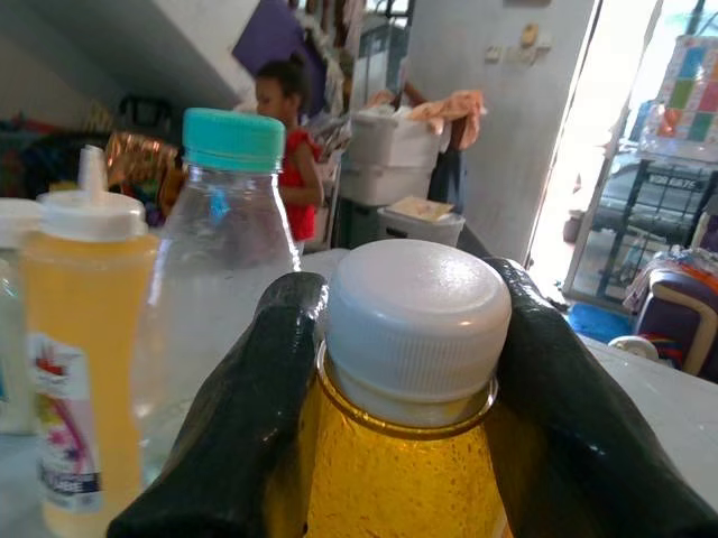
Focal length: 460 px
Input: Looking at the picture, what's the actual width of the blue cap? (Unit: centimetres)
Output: 1.8 centimeters
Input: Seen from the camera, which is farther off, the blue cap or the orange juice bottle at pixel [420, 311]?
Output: the blue cap
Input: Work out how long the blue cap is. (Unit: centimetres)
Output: 3.2 centimeters
